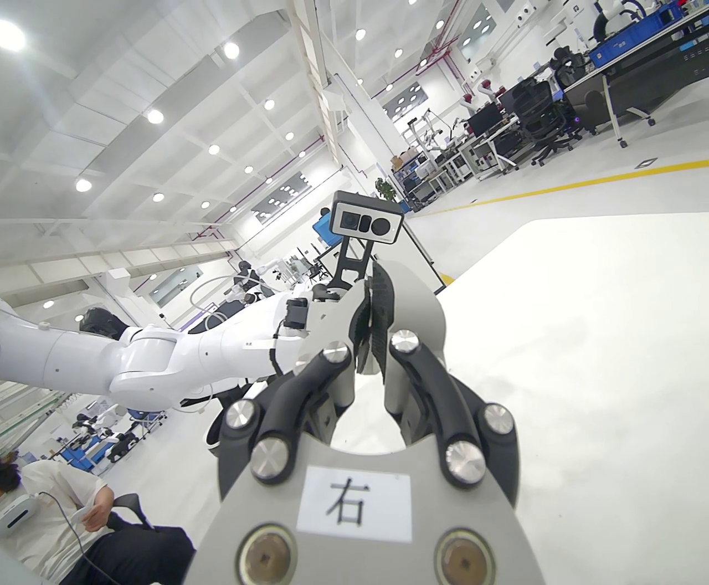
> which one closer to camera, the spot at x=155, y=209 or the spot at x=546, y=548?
The spot at x=546, y=548 is closer to the camera.
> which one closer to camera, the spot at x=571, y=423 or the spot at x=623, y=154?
The spot at x=571, y=423 is closer to the camera.
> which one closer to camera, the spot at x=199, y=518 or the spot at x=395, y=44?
The spot at x=199, y=518 is closer to the camera.
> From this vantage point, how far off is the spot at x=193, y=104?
3.67m.
